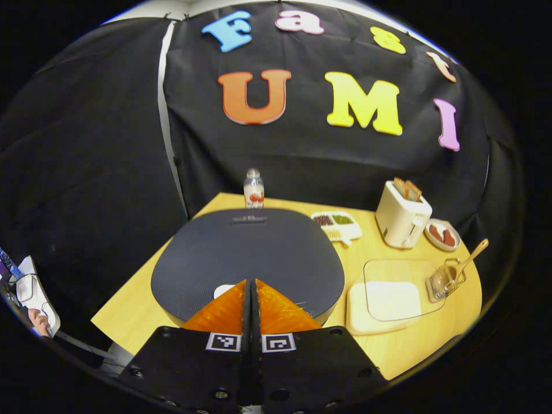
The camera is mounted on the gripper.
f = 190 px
far object the rice box @ (x=384, y=299) vs the rice cooker @ (x=247, y=253):
rice box
d(the rice cooker @ (x=247, y=253), the rice box @ (x=384, y=299)) (mm):
319
further back: point (x=125, y=307) or point (x=155, y=230):
point (x=155, y=230)
less depth (point (x=271, y=275) vs point (x=263, y=286)):
point (x=263, y=286)
camera distance point (x=126, y=160) minus point (x=230, y=264) (mm):
371
point (x=192, y=93) depth (from camera) (mm):
620
point (x=192, y=93)–point (x=125, y=307) distance (mm):
935
